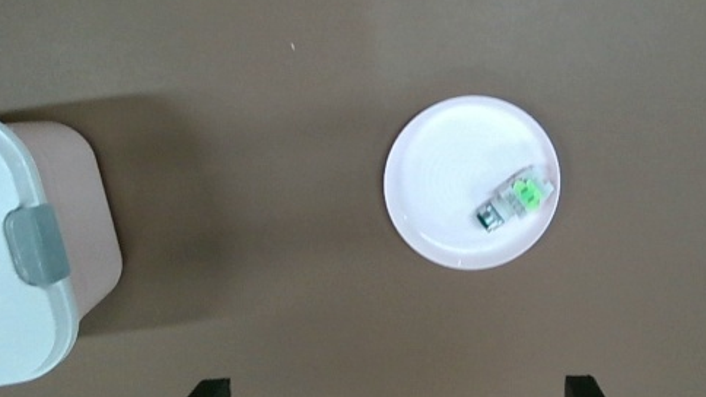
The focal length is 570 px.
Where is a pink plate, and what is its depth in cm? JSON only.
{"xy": [441, 172], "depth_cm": 60.2}
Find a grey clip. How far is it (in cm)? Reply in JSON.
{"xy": [32, 245], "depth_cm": 45.1}
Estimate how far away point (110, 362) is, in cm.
64.6
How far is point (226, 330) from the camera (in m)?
0.639
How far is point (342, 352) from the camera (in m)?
0.646
